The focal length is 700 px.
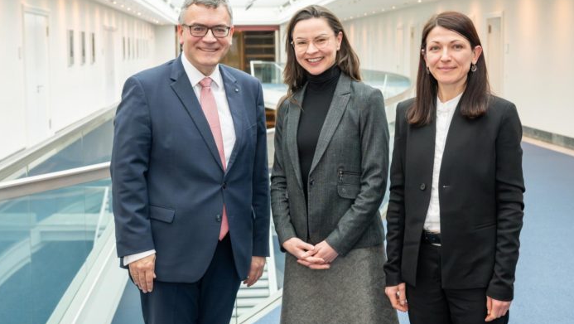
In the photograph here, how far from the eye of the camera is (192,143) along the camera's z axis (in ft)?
7.68

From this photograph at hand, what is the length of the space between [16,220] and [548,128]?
41.0 ft

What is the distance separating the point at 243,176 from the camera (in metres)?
2.47

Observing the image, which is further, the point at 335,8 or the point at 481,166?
the point at 335,8

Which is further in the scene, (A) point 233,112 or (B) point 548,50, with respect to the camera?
(B) point 548,50

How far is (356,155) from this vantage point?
254cm

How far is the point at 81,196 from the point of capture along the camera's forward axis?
12.7 ft

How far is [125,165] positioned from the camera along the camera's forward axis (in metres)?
2.27

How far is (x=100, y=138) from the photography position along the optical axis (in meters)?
5.64

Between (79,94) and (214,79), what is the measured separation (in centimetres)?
1750

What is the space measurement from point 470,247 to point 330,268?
580mm

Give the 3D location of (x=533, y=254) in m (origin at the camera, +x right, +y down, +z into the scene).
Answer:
(2.08, 0.79, 5.97)

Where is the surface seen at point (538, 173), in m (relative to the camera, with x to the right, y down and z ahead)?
(3.60, 0.17, 10.05)

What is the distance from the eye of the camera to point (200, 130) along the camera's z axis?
235cm

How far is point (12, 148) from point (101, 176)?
33.5ft

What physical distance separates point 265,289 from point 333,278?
259 centimetres

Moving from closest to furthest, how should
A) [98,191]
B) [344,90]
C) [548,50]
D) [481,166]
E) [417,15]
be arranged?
1. [481,166]
2. [344,90]
3. [98,191]
4. [548,50]
5. [417,15]

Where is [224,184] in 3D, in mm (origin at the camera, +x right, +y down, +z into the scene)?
(-212, 76, 2409)

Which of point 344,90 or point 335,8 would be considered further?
point 335,8

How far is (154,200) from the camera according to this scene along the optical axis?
2348mm

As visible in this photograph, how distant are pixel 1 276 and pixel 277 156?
1404 millimetres

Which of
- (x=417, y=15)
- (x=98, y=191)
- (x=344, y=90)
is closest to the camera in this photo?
(x=344, y=90)

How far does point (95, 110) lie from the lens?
21.5m
